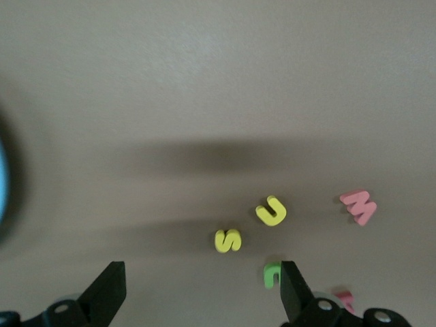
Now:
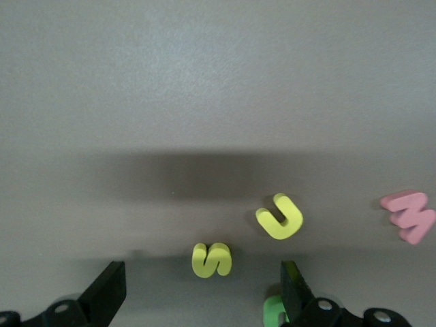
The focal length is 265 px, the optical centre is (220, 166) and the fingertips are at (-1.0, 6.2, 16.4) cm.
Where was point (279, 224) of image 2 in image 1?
[271, 216]
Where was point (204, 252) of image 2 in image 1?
[223, 235]
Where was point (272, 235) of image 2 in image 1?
[266, 223]
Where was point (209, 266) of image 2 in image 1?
[226, 244]
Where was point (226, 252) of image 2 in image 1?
[237, 235]
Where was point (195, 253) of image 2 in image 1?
[217, 236]
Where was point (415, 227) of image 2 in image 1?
[363, 214]
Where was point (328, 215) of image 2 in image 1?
[303, 208]
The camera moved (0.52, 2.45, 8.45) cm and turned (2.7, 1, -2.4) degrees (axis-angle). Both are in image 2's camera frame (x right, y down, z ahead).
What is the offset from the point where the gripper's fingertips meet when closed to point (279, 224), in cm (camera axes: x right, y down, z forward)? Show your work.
Match in image 1: (271, 216)
Lens distortion: small
Without the rotation = (271, 216) rotated by (-2.7, -1, 2.4) degrees = (264, 231)
Shift in x = 264 - 279 = -15 px
Pixels from centre = 264 - 220 = 44 px
Depth = (focal length * move right - pixels from centre * move ahead) / shift = (265 * 0.52 - 44 * 8.45) / (-15) = (137.8 - 371.8) / (-15) = -234 / (-15) = 15.6 cm
Right of the camera = (x - centre x) * depth / focal length = (279 - 220) * 15.6 / 265 = 3.5 cm
Down from the camera = (y - centre y) * depth / focal length = (224 - 166) * 15.6 / 265 = 3.4 cm
Offset = (right, down, depth) - fingertips = (3.5, 3.4, 15.6) - (-1.0, 6.2, 16.4) = (4.5, -2.8, -0.8) cm
Between the fingers? no
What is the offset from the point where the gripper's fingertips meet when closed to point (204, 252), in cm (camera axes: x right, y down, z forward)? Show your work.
Match in image 1: (223, 235)
Lens distortion: small
Without the rotation = (223, 235) rotated by (-2.7, -1, 2.4) degrees = (215, 248)
Shift in x = 215 - 204 = 11 px
Pixels from centre = 215 - 220 = -5 px
Depth = (focal length * move right - pixels from centre * move ahead) / shift = (265 * 0.52 - (-5) * 8.45) / 11 = (137.8 - (-42.25)) / 11 = 180.05 / 11 = 16.4 cm
Right of the camera = (x - centre x) * depth / focal length = (204 - 220) * 16.4 / 265 = -1.0 cm
Down from the camera = (y - centre y) * depth / focal length = (252 - 166) * 16.4 / 265 = 5.3 cm
Offset = (right, down, depth) - fingertips = (-1.0, 5.3, 16.4) - (-1.0, 6.2, 16.4) = (0.0, -0.9, 0.0) cm
Between the fingers? yes
